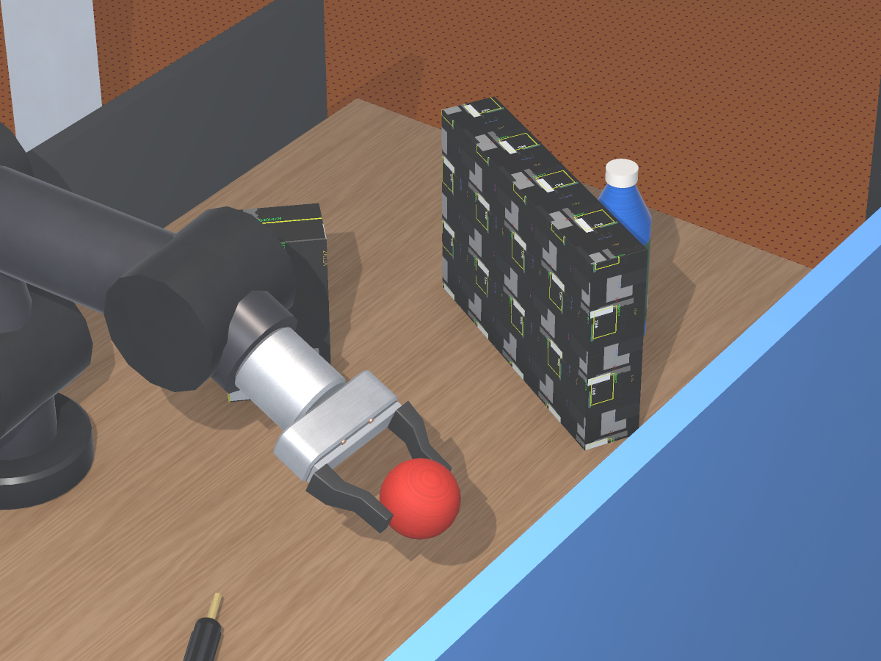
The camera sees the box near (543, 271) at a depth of 235 centimetres.
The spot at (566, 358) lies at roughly 235 centimetres from the camera.
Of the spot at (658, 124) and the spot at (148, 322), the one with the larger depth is the spot at (658, 124).
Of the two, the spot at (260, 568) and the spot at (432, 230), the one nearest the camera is the spot at (260, 568).
